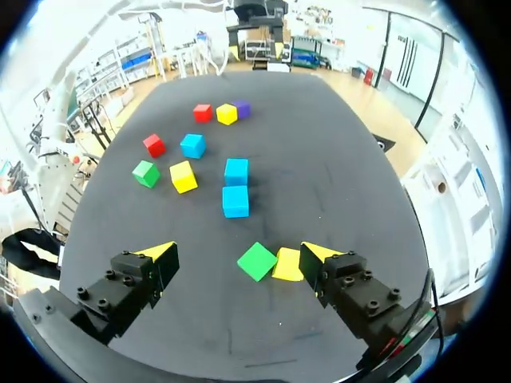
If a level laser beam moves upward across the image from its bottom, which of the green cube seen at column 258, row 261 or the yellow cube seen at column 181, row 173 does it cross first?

the green cube

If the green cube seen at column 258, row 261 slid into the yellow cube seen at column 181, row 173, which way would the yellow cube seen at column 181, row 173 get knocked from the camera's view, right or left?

left

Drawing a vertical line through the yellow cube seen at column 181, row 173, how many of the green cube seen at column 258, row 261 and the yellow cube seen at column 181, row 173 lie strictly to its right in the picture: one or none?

one

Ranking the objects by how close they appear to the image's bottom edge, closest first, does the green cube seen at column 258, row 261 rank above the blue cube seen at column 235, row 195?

yes

